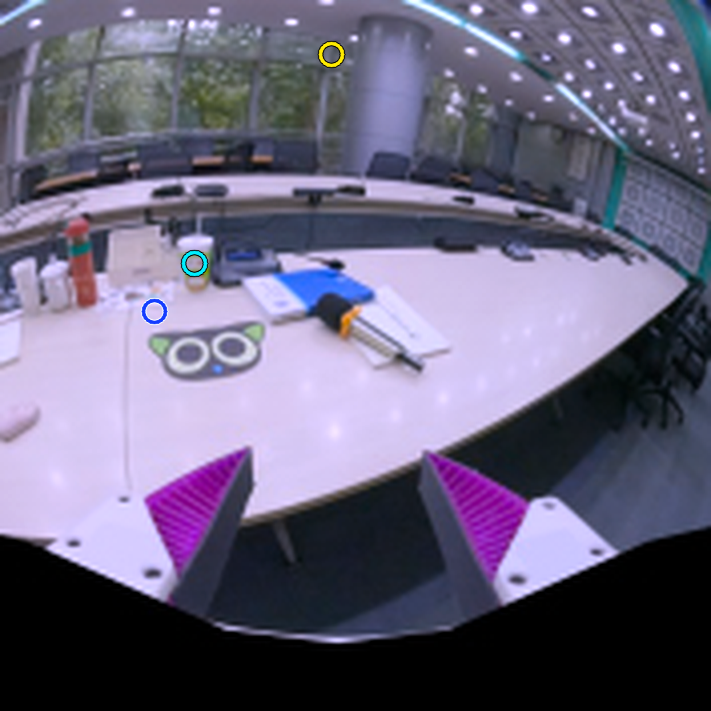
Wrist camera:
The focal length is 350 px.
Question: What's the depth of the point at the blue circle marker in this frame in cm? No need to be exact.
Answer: 73 cm

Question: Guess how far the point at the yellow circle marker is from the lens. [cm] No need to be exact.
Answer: 438 cm

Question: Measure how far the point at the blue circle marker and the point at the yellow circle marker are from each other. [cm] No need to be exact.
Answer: 625 cm

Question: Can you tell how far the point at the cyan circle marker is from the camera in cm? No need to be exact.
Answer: 77 cm

